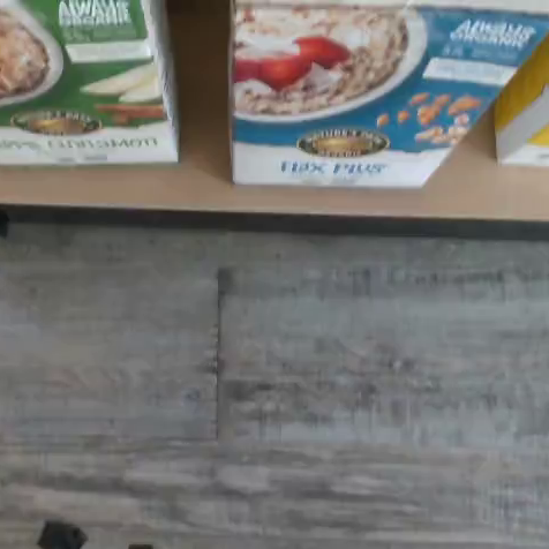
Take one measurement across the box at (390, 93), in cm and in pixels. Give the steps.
Physical size ≈ 12.3 cm
Edge pixels: (232, 93), (497, 93)
Apparent size = 497 - 232 = 265 px
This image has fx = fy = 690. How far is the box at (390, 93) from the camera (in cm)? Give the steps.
Depth = focal length · physical size / apparent size = 690 · 12.3 / 265 = 32.0 cm
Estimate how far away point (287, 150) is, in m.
0.40
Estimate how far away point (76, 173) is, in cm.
47.5
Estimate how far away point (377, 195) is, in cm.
46.6
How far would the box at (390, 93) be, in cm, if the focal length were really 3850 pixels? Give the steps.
Depth = focal length · physical size / apparent size = 3850 · 12.3 / 265 = 178.7 cm
